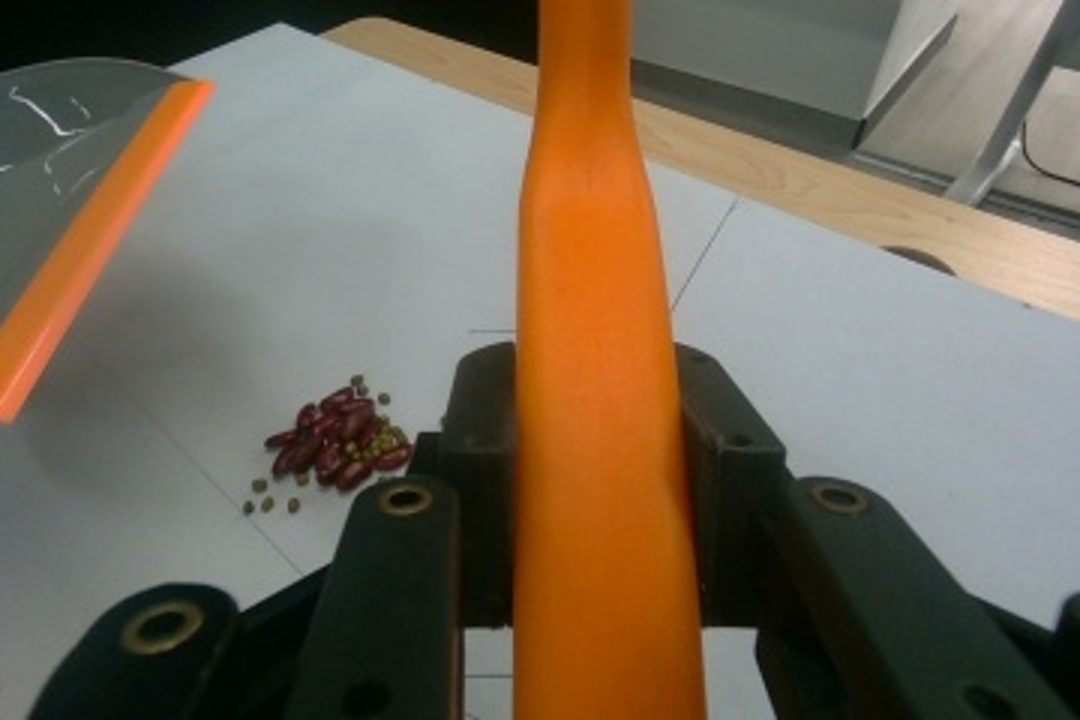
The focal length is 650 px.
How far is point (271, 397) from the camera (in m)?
0.283
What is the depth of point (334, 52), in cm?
52.1
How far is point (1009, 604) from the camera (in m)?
0.208
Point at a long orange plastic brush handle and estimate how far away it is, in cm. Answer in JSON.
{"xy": [607, 622], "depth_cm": 7.4}
